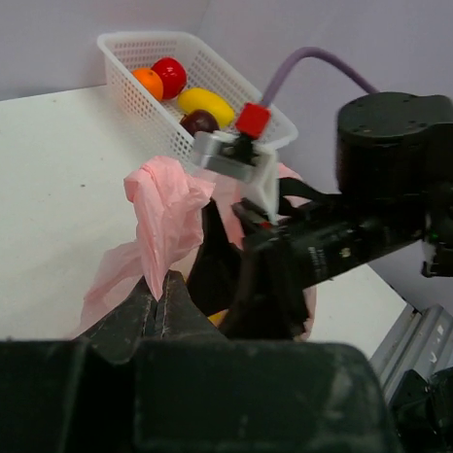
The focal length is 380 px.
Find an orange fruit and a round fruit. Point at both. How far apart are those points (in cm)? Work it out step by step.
Orange fruit: pixel (154, 82), depth ≈ 71.2 cm
Round fruit: pixel (167, 67), depth ≈ 75.0 cm
Difference in the image plane ≈ 5.1 cm
Depth difference = 75.0 - 71.2 = 3.8 cm
Total distance = √(difference in the image plane² + depth difference²) = √(5.1² + 3.8²) = 6.4 cm
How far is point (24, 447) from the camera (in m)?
0.030
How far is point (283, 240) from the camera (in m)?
0.234
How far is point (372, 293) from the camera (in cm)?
68.7
